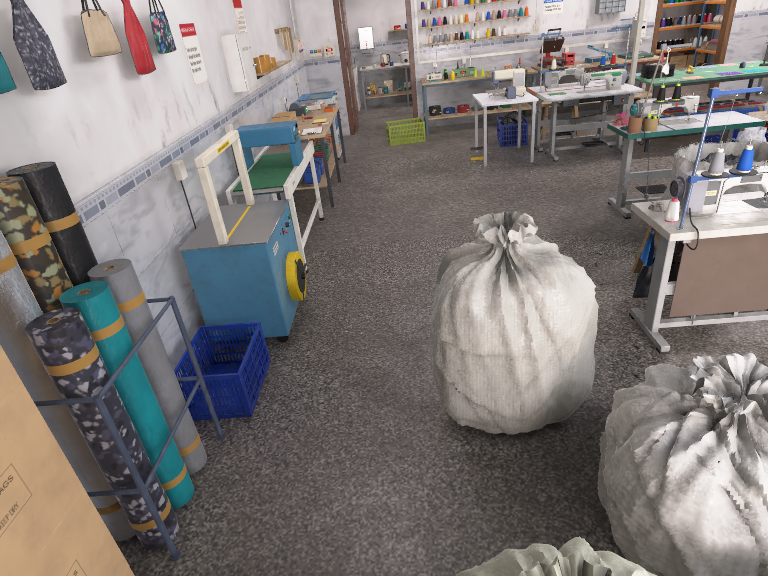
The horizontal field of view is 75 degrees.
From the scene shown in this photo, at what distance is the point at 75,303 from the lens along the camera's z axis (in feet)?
5.668

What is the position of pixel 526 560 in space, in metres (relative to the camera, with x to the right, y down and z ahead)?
(0.314, 0.601, 1.103)

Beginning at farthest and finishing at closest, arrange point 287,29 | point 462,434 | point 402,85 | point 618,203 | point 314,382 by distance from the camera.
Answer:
1. point 402,85
2. point 287,29
3. point 618,203
4. point 314,382
5. point 462,434

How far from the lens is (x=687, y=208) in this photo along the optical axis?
258.0cm

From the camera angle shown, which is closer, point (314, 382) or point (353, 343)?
point (314, 382)

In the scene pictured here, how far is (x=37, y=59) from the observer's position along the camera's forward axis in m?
1.902

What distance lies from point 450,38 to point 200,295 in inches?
261.46

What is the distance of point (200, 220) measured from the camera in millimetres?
3519

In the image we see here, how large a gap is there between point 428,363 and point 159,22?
257.7 centimetres

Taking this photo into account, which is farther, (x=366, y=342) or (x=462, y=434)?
(x=366, y=342)

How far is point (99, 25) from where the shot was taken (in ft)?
7.653

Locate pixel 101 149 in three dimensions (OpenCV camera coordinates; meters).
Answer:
(-1.380, -0.676, 2.442)

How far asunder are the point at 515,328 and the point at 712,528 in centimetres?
90.3

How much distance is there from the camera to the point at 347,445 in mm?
2492

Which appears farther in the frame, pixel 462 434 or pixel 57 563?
pixel 462 434

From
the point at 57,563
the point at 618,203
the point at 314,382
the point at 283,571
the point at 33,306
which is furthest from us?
the point at 618,203

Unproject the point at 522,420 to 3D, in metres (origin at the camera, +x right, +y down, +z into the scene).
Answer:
(0.629, 0.602, 2.272)

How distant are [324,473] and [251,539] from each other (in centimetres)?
41.9

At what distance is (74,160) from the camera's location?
7.329 ft

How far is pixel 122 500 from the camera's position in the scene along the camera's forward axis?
1.946m

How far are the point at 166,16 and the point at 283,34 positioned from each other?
143.08 inches

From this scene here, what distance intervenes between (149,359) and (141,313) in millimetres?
212

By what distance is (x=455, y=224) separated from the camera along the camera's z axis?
4.798 metres
